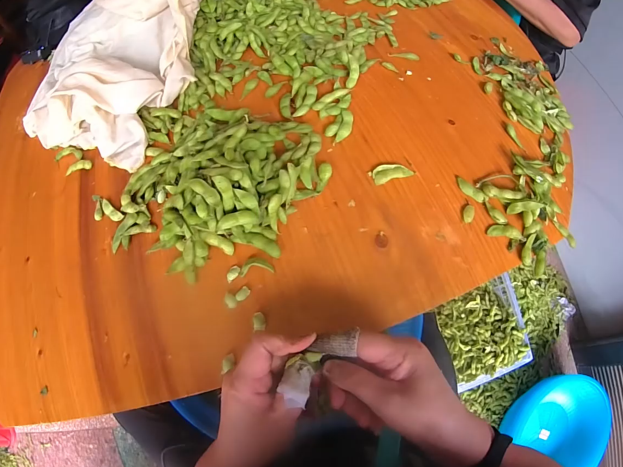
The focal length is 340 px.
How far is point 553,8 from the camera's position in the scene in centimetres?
43.2

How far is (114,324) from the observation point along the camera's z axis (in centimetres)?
31.9

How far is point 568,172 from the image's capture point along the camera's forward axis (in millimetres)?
354

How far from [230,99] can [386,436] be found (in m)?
0.43

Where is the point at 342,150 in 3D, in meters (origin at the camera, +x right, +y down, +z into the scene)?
(0.035, -0.095, 0.374)

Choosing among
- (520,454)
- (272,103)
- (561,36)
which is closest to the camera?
(520,454)

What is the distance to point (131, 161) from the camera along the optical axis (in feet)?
1.27

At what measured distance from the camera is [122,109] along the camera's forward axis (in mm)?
379

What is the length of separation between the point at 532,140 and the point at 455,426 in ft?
1.22

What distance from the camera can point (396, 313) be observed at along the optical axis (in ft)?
1.01

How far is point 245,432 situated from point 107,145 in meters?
0.39

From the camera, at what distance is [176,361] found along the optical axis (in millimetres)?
304

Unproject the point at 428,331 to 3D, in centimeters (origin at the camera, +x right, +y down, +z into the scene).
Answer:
(20.2, 16.7, 53.7)

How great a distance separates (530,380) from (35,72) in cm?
179.1

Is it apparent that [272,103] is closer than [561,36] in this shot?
Yes

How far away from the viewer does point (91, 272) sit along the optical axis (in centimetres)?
34.4

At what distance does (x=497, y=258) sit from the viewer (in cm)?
32.0

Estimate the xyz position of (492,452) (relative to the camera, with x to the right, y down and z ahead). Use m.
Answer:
(0.155, 0.185, 0.210)

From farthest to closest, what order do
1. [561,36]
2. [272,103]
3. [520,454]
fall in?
1. [561,36]
2. [272,103]
3. [520,454]

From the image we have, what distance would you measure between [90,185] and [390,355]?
430mm

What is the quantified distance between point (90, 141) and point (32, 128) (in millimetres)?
186

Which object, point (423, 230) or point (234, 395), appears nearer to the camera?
point (234, 395)
